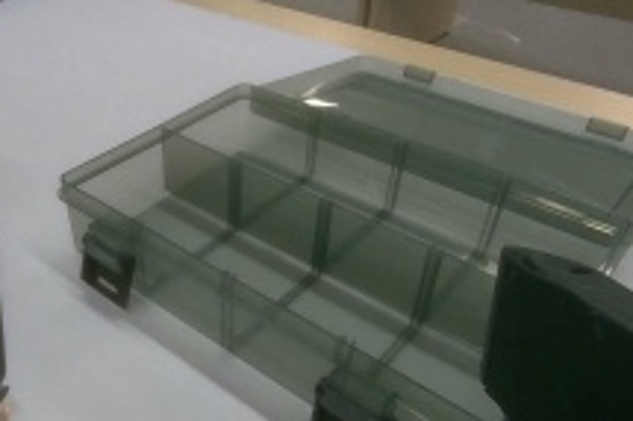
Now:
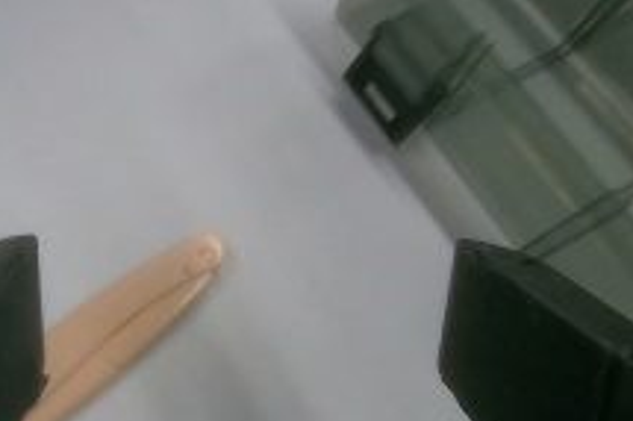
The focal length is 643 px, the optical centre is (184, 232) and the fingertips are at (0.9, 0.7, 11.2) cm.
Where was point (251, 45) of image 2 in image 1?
[23, 279]
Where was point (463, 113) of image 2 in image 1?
[171, 283]
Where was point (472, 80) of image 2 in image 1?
[162, 258]
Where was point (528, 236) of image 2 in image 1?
[230, 338]
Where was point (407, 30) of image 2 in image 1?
[97, 232]
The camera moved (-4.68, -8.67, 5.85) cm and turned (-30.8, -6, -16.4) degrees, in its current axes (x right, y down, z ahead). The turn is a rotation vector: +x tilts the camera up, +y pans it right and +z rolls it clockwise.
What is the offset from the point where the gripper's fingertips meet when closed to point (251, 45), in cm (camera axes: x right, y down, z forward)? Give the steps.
In image 1: (23, 279)
Lens distortion: small
With the camera's turn undone = (23, 279) rotated by (30.8, 6, 16.4) degrees = (124, -128)
Parallax in y = -128 - 45 = -173 px
Pixels from centre = -128 - 232 = -360 px
Depth = (focal length · move down - pixels from centre · move ahead) / parallax = (643 · (-8.67) - (-360) · 5.85) / (-173) = (-5574.81 - (-2106)) / (-173) = -3468.81 / (-173) = 20.1 cm
Right of the camera = (x - centre x) · depth / focal length = (251 - 184) · 20.1 / 643 = 2.1 cm
Down from the camera = (y - centre y) · depth / focal length = (45 - 232) · 20.1 / 643 = -5.8 cm
Offset = (right, down, depth) - fingertips = (2.1, -5.8, 20.1) - (0.9, 0.7, 11.2) = (1.2, -6.5, 8.9) cm
Between the fingers? no
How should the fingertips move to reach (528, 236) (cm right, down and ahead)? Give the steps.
In image 1: (230, 338)
Lens distortion: small
With the camera's turn undone = (230, 338) rotated by (30.8, 6, 16.4) degrees = (322, 4)
Parallax in y = 4 - 236 = -232 px
Pixels from centre = 4 - 232 = -228 px
Depth = (focal length · move down - pixels from centre · move ahead) / parallax = (643 · (-8.67) - (-228) · 5.85) / (-232) = (-5574.81 - (-1333.8)) / (-232) = -4241.01 / (-232) = 18.3 cm
Right of the camera = (x - centre x) · depth / focal length = (528 - 184) · 18.3 / 643 = 9.8 cm
Down from the camera = (y - centre y) · depth / focal length = (236 - 232) · 18.3 / 643 = 0.1 cm
Offset = (right, down, depth) - fingertips = (9.8, 0.1, 18.3) - (0.9, 0.7, 11.2) = (8.9, -0.6, 7.1) cm
Between the fingers? no
